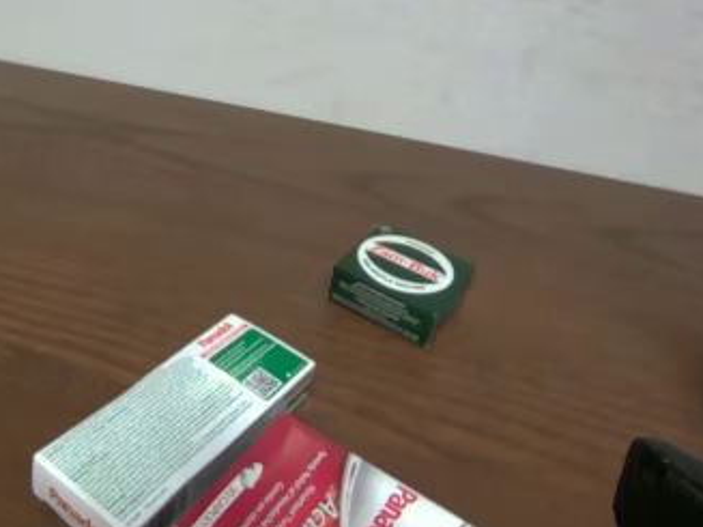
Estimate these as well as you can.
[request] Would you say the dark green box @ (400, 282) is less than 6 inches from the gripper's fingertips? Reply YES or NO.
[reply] NO
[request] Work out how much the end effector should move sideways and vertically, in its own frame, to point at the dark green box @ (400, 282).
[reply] 2.8 inches to the right, then 4.8 inches down
